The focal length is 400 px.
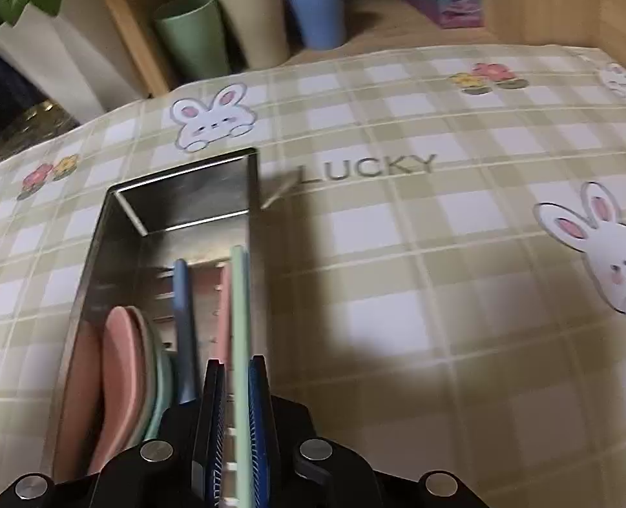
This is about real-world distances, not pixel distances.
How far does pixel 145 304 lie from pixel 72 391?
0.252 ft

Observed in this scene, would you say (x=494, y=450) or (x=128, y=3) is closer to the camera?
(x=494, y=450)

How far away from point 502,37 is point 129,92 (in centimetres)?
46.2

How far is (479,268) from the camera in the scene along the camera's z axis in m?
0.20

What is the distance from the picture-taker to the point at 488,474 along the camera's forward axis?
0.13 meters

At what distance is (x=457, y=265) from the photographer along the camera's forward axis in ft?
0.65

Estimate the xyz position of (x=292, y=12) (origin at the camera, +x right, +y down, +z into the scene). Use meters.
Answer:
(-0.010, -0.284, 0.409)

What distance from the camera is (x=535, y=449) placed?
13.5 centimetres

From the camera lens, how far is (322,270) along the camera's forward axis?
0.682 feet

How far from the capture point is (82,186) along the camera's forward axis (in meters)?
0.30

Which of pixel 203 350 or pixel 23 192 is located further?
pixel 23 192

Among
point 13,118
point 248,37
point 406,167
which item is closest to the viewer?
point 406,167

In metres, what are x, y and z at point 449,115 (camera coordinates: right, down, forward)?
(0.109, -0.106, 0.284)

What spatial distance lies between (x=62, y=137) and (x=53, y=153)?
0.03 metres

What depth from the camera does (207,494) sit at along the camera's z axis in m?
0.06

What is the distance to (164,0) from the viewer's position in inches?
16.00

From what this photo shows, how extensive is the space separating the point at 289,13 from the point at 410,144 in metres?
0.27
